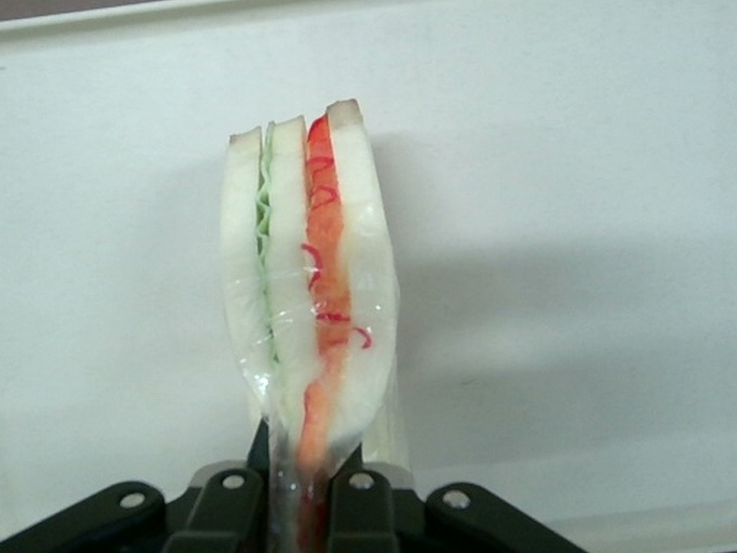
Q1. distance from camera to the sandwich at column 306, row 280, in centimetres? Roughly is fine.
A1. 14 centimetres.

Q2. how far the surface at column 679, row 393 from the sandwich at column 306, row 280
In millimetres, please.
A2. 204 millimetres.

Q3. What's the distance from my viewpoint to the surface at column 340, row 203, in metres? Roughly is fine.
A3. 0.15 metres.

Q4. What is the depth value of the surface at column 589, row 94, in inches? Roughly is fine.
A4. 9 inches.

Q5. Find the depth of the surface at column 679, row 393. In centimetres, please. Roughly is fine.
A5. 26 centimetres.

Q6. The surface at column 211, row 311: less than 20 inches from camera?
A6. Yes.

